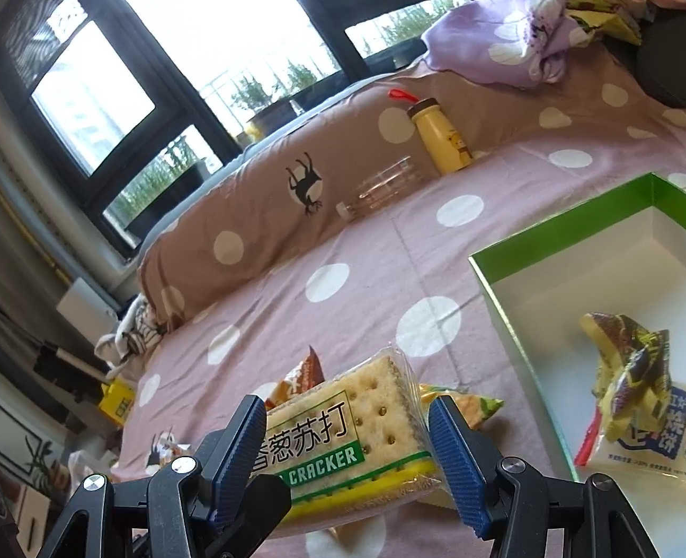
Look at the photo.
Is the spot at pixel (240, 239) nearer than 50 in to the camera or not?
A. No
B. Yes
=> B
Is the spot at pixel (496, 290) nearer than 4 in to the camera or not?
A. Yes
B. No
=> B
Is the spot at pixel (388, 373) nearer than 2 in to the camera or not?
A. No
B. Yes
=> A
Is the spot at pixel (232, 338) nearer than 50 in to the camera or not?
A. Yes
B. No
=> A
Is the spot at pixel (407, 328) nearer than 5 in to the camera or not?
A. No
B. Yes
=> A
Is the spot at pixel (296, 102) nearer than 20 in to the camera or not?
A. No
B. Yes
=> A
